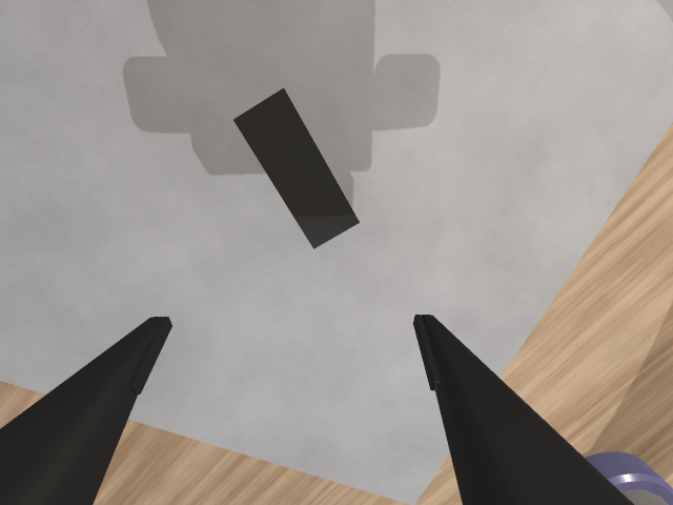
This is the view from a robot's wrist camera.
Along the camera's viewing axis, the block at <297, 168> is 6 inches out.
Of the two, the spot at pixel <47, 270> and the spot at pixel <655, 420>, the one nearest the camera is the spot at pixel <47, 270>.
The distance from the camera to the spot at pixel <257, 190> is 7 inches.
